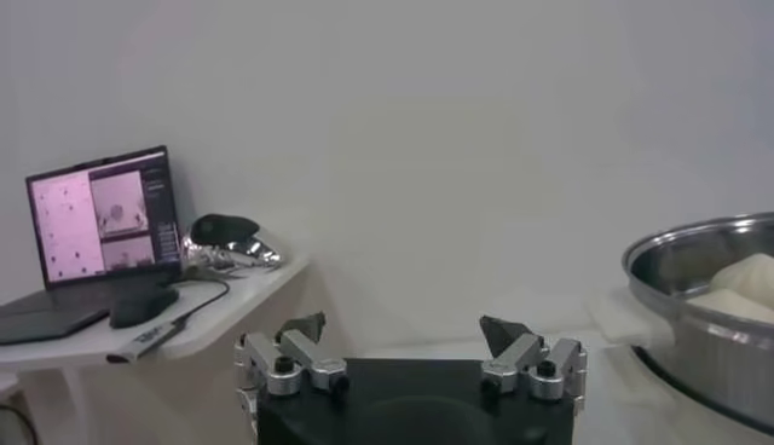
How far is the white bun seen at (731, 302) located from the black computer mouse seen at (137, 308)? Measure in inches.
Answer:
Approximately 25.5 inches.
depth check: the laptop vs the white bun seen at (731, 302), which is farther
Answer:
I think the laptop.
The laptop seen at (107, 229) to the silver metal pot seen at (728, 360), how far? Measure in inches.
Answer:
Around 37.2 inches, point to point.
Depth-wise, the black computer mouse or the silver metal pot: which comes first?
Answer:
Looks like the silver metal pot.
